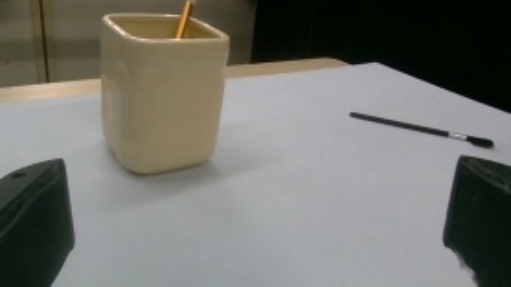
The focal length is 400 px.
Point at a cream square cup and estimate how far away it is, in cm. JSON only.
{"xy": [162, 92], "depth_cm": 28.1}
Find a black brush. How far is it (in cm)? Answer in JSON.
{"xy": [420, 127], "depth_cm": 46.9}
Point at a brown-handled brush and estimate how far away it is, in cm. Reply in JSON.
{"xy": [184, 11], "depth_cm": 33.7}
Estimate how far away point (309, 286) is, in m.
0.237
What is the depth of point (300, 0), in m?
1.473
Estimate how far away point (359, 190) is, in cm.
33.9
